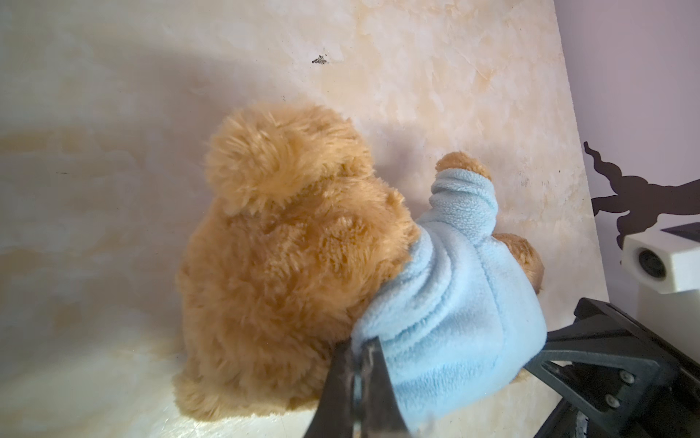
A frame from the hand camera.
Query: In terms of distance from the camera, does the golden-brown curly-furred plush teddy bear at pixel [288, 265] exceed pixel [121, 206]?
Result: No
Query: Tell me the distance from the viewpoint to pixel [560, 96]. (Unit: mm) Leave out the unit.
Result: 472
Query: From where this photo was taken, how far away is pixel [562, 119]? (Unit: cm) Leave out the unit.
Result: 46.1
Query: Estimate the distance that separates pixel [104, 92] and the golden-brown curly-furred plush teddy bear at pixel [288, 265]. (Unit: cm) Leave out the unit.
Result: 14.0
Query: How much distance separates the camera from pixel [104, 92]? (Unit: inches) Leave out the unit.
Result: 5.1
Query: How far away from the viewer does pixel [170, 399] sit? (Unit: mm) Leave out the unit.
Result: 130
